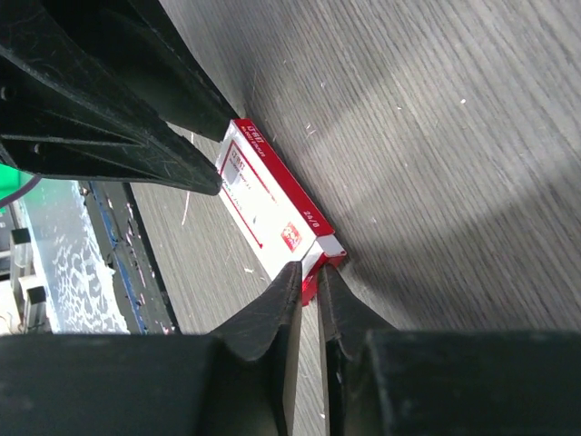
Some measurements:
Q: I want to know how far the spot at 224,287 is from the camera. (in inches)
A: It's 9.0 inches away.
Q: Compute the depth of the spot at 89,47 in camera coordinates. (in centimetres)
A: Maybe 16.4 centimetres.
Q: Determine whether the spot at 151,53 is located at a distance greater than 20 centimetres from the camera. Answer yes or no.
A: no
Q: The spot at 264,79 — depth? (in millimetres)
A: I'd say 171 millimetres.
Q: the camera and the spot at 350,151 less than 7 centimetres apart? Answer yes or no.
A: no
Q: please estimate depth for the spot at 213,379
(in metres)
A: Looks like 0.042 metres.
